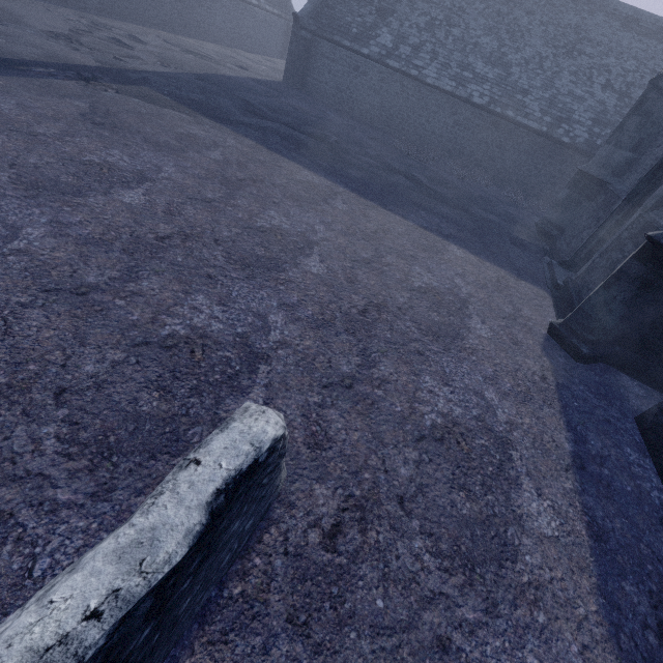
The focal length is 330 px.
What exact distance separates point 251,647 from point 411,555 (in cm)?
145

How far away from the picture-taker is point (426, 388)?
4555 millimetres

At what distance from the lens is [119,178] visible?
600 centimetres

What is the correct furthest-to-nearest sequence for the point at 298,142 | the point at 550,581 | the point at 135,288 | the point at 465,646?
the point at 298,142 → the point at 135,288 → the point at 550,581 → the point at 465,646

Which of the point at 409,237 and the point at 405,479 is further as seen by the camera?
the point at 409,237

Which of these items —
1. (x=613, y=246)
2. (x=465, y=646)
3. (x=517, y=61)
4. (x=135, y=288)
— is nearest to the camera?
(x=465, y=646)

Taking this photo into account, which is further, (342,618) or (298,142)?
(298,142)

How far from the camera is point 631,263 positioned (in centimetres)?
559

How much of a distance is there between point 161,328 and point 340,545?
295cm

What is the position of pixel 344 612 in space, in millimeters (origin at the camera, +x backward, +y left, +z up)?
(-2488, -97, -2111)

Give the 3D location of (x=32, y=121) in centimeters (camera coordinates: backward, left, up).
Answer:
(-650, 586, 412)

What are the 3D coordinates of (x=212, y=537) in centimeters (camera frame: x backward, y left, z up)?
(-137, 49, -85)

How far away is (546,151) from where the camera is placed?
17094 millimetres

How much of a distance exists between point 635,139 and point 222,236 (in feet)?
41.3

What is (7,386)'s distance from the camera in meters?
2.88

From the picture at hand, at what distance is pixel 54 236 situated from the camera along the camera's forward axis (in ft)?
14.4

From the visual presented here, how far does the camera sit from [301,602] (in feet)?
8.04

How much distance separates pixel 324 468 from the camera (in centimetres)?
326

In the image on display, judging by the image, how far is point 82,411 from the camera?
2.92 meters

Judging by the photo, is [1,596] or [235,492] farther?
[1,596]

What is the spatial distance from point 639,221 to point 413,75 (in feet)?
50.5

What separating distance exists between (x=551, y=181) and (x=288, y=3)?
2824 centimetres

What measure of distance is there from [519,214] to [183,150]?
13.6m
